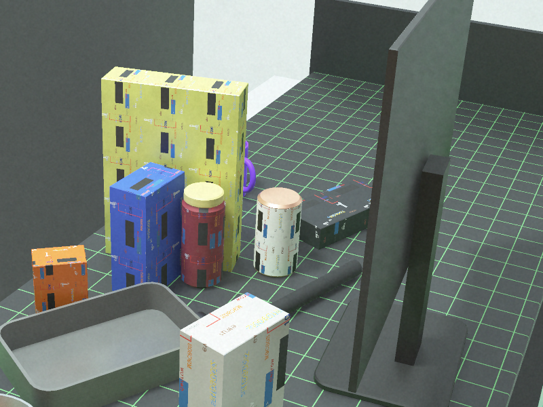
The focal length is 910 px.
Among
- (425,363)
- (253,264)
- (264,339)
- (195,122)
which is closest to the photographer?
(264,339)

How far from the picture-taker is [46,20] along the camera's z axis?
1.783 metres

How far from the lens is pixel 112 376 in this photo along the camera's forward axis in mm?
1071

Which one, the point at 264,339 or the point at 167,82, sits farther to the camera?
the point at 167,82

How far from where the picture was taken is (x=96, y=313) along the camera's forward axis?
1.216 m

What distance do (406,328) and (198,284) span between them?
1.061ft

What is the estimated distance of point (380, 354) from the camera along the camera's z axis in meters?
1.189

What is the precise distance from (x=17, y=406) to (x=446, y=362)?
53.5 centimetres

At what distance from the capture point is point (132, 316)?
1.246 m

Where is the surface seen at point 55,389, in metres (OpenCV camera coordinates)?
(-0.244, 0.210, 1.034)

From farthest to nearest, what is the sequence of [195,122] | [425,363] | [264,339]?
[195,122] > [425,363] > [264,339]

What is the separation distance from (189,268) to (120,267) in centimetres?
9.9

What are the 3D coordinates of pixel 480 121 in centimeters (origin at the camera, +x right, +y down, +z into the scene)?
(46.0, -18.1, 200.7)

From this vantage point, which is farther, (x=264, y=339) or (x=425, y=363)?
(x=425, y=363)

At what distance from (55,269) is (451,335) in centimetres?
53.4

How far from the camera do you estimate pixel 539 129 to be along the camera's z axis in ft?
6.508

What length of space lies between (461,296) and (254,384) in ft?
1.565

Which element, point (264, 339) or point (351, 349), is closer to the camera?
point (264, 339)

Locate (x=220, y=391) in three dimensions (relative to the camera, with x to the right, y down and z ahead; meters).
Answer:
(-0.052, 0.192, 0.935)

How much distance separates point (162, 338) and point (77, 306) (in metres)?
0.119

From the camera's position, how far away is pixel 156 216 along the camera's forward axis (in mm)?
1247

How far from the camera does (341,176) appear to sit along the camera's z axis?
5.586 feet

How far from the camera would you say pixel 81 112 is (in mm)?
1969
